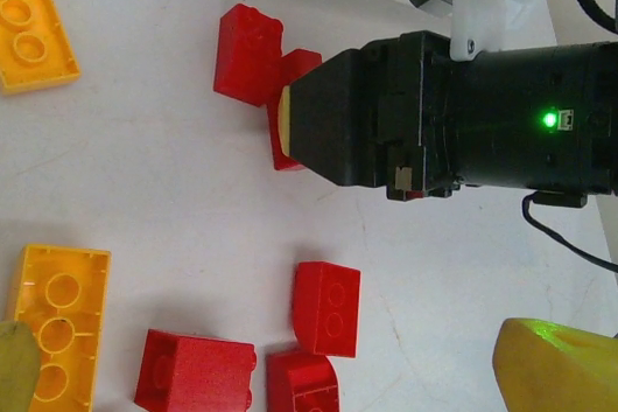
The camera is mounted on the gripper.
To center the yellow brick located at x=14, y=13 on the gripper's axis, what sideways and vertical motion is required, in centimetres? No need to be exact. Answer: left 10 centimetres; up 5 centimetres
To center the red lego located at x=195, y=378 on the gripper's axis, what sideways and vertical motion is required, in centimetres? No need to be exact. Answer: left 3 centimetres; down 8 centimetres
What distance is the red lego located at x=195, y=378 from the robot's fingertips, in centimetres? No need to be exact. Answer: 11 centimetres
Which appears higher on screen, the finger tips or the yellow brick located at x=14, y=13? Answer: the yellow brick located at x=14, y=13
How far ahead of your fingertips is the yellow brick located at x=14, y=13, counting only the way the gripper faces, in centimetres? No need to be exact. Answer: 13 centimetres
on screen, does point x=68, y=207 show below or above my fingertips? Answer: above
